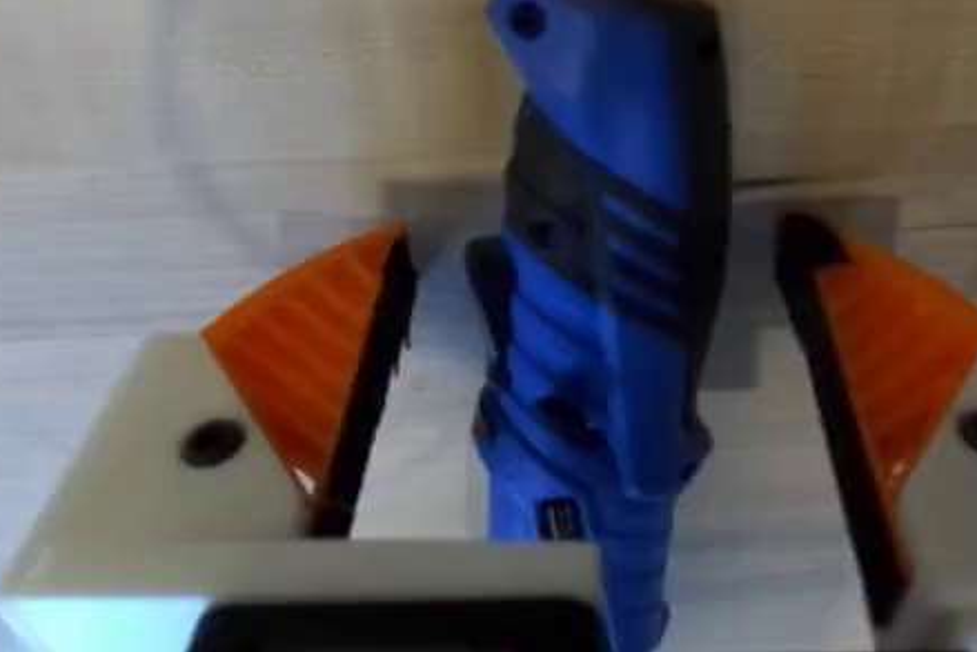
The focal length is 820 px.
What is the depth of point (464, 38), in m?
0.177
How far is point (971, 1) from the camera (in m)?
0.173
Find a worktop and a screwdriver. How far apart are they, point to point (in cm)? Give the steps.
Worktop: at (63, 56), depth ≈ 17.9 cm
Screwdriver: at (606, 301), depth ≈ 18.2 cm
Gap across the image ≈ 13.1 cm
Depth gap = 18.2 − 17.9 = 0.3 cm
Total distance = √(gap across the image² + depth gap²) = √(13.1² + 0.3²) = 13.1 cm
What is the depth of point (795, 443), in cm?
22.6
